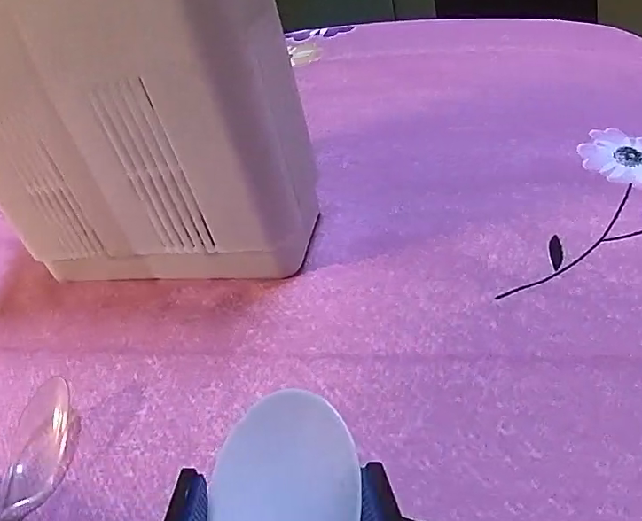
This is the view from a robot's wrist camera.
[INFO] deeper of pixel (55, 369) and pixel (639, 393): pixel (55, 369)
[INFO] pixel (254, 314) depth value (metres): 0.209
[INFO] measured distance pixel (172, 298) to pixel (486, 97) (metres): 0.213
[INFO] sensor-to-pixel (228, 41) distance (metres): 0.153
